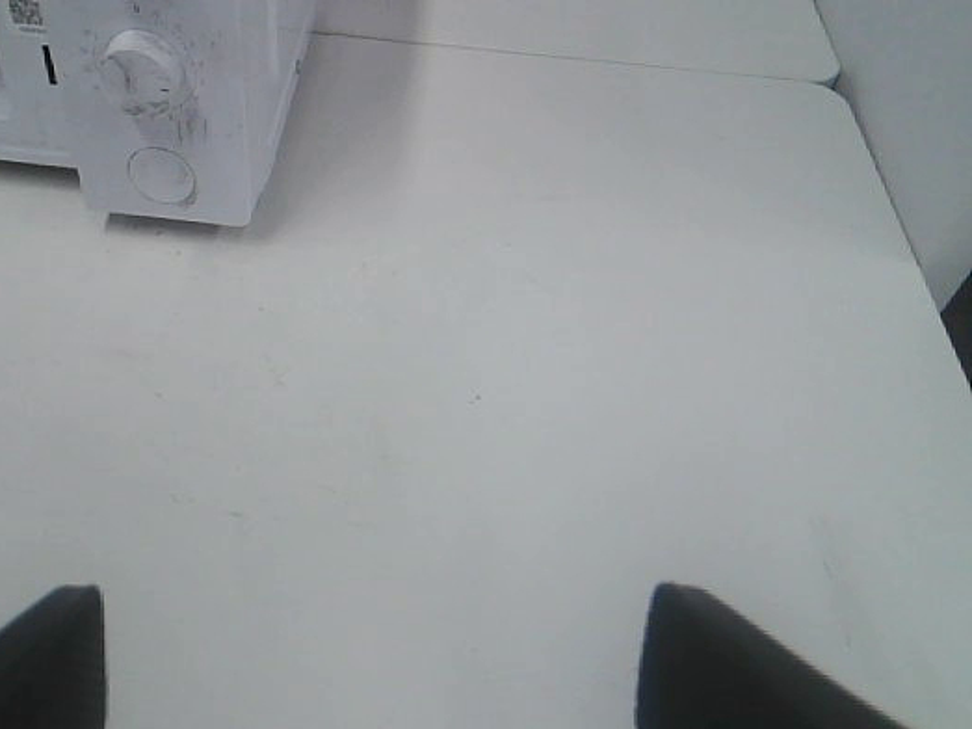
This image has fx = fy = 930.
Which way should the camera turn, right or left, for the white microwave located at (160, 97) to still be visible after whatever is at the centre of the current view has left the frame?
left
Which way should the round button located at (160, 175) be pushed to move it toward the middle of the photo, right or left?
right
